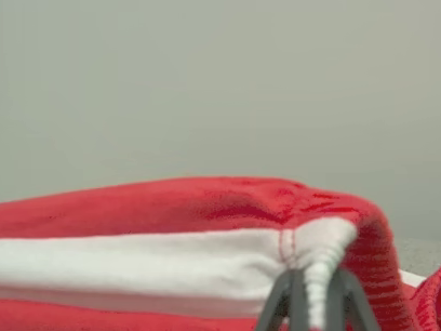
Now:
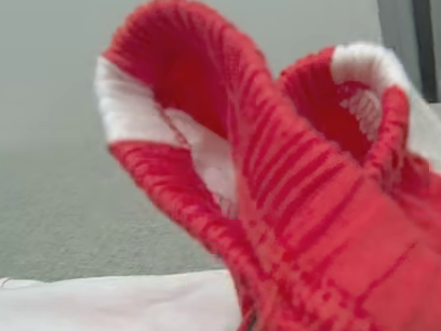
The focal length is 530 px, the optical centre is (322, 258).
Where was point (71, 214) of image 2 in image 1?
hidden
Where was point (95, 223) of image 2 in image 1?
hidden
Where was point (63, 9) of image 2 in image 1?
[209, 107]
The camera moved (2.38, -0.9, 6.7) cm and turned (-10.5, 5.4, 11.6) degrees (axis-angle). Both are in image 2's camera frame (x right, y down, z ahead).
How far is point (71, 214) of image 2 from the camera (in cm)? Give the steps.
In image 1: hidden, so can't triangulate
Estimated depth ≈ 29.2 cm
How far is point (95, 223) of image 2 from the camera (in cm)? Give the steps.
In image 1: hidden, so can't triangulate
Estimated depth ≈ 27.7 cm
